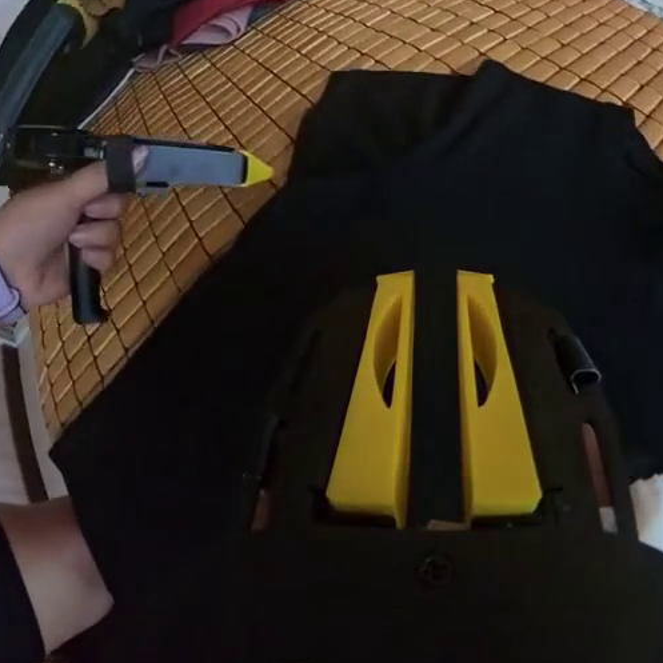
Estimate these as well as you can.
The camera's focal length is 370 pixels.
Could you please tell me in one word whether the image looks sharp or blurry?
Blurry
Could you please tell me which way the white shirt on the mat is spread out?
The shirt is black, not white.
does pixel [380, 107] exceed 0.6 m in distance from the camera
no
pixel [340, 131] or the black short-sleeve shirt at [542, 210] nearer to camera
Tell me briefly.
The black short-sleeve shirt at [542, 210].
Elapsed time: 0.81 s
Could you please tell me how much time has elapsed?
The elapsed time is 0.81 s.
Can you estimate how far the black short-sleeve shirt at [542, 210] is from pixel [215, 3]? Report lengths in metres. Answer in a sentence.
That's roughly 0.450 m.
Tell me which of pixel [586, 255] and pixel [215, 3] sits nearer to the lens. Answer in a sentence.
It's pixel [586, 255].
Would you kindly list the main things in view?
Black shirt, tiled mat, hand, grippers
